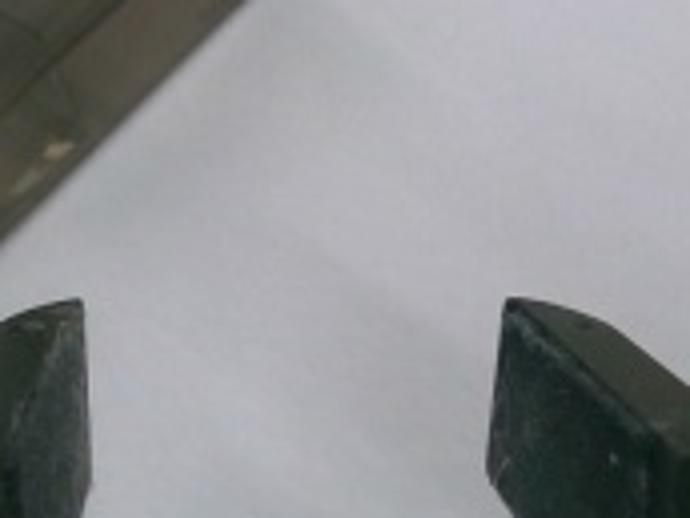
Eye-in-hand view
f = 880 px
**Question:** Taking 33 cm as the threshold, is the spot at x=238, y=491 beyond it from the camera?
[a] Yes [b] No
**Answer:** b

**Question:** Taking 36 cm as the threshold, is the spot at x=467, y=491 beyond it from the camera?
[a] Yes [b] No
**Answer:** b

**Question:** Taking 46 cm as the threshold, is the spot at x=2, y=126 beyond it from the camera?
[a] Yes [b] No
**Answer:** b

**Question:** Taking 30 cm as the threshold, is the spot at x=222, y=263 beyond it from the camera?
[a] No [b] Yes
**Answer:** a

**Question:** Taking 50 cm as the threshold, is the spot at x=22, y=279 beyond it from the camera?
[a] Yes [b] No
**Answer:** b

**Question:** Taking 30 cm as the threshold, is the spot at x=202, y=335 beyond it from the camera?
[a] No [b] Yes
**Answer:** a

